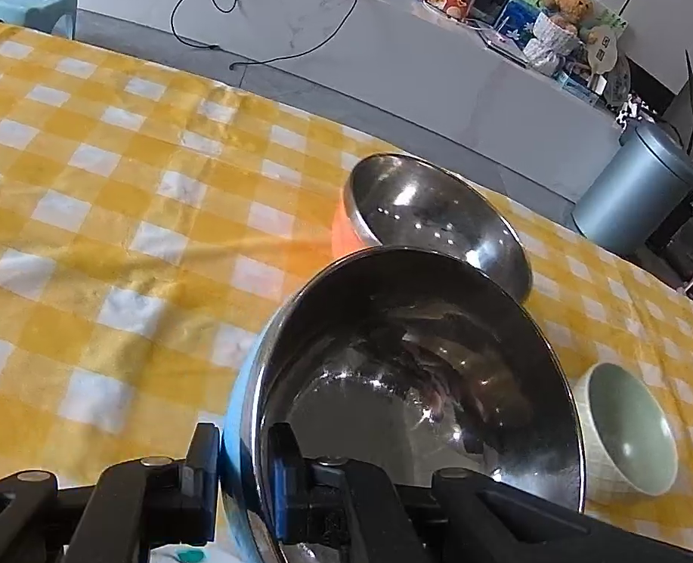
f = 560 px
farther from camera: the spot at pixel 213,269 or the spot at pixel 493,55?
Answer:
Looks like the spot at pixel 493,55.
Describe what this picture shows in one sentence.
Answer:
A black gripper holds the rim of a blue steel-lined bowl above a table with a yellow and white checkered cloth, near an orange steel-lined bowl and a small pale green bowl.
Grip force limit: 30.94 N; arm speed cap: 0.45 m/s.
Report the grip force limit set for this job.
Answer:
30.94 N
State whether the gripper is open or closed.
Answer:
Closed on a bowl's rim
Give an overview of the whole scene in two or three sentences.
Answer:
A table covered with a yellow and white checkered cloth holds several bowls, and a black gripper has one of them by the rim. Behind the table is a long white surface with a black cable in front of it and assorted items, including a teddy bear, on top. A grey cylindrical bin stands on the floor to the right.
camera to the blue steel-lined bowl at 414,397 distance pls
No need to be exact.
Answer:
Estimated at 8 in.
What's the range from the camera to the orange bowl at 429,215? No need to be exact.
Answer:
It's 15 in away.
